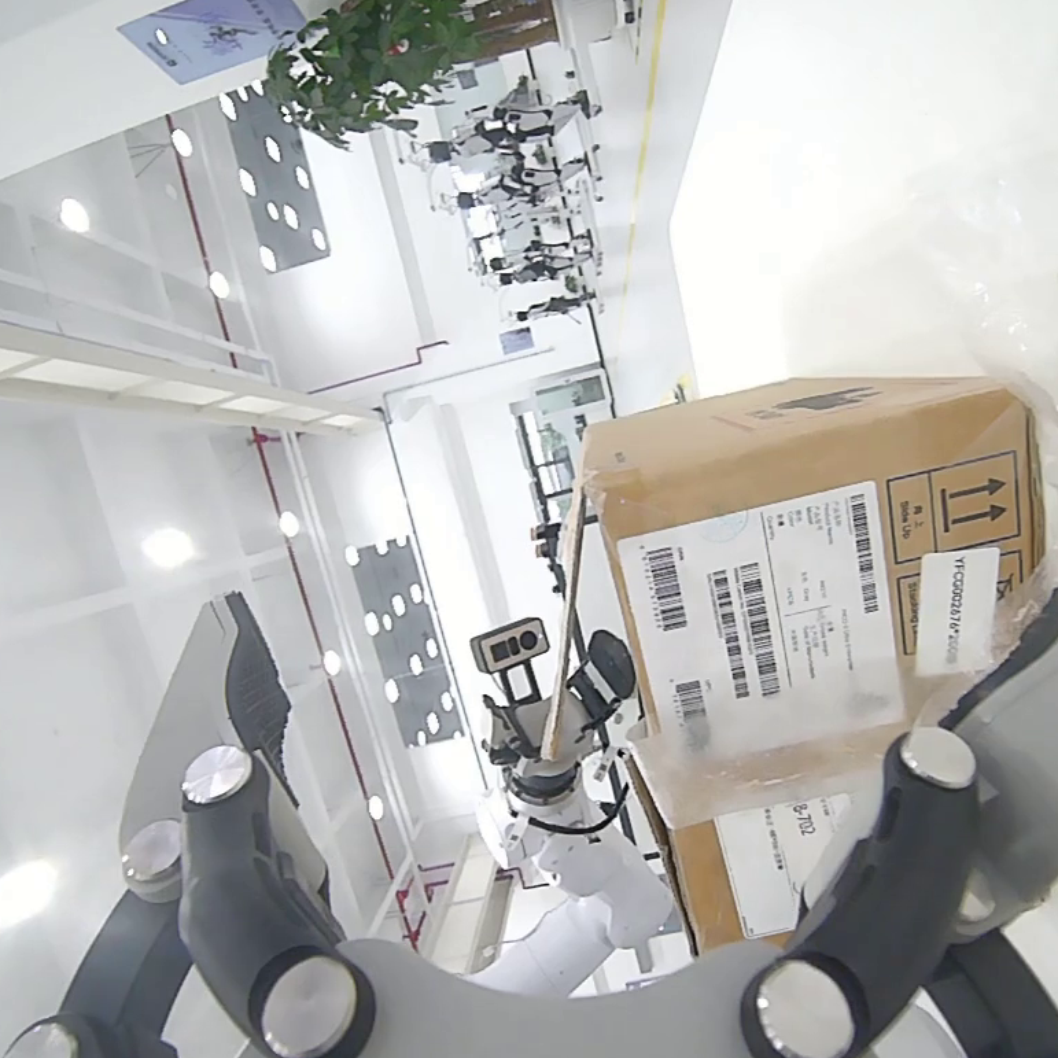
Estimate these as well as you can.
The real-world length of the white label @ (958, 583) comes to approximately 1.9 inches.
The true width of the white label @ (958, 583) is 1.1 inches.
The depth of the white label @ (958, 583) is 10.0 inches.
